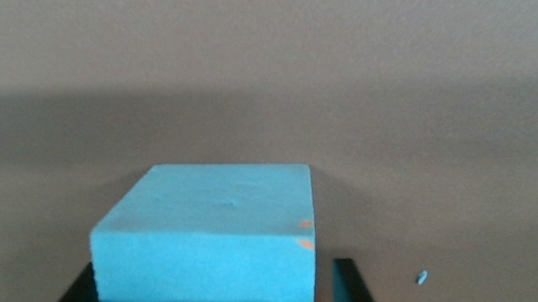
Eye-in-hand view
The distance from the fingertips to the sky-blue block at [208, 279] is 2 inches.
